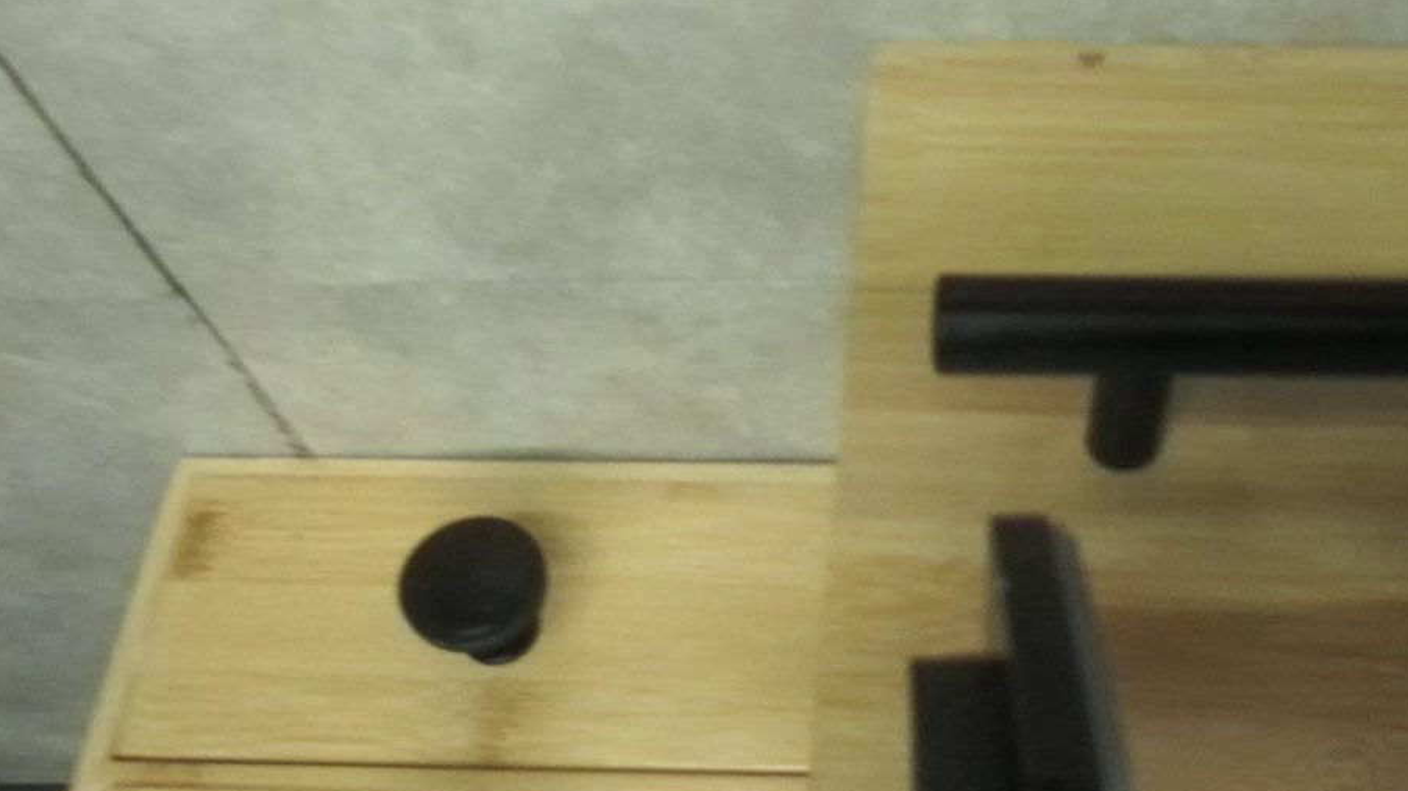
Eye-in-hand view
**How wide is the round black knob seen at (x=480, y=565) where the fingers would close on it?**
3.0 centimetres.

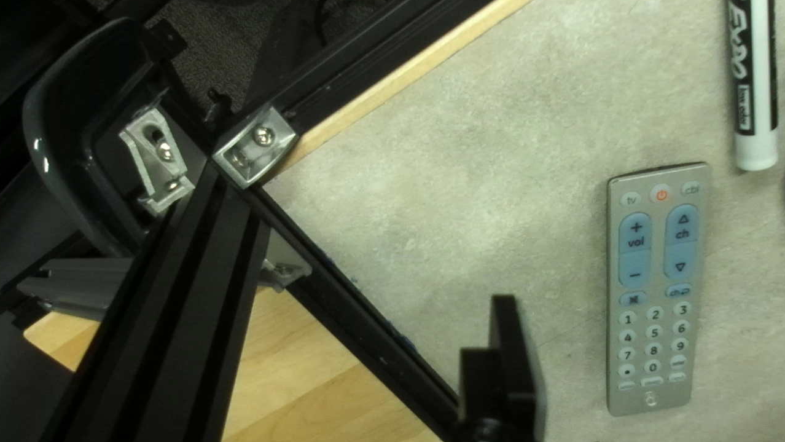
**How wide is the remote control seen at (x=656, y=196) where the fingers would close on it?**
4.8 centimetres.

